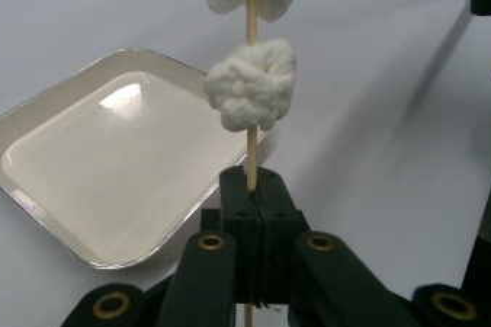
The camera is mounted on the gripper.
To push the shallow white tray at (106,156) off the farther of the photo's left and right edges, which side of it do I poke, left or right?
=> left
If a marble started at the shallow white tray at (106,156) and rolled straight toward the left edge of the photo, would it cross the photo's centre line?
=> no
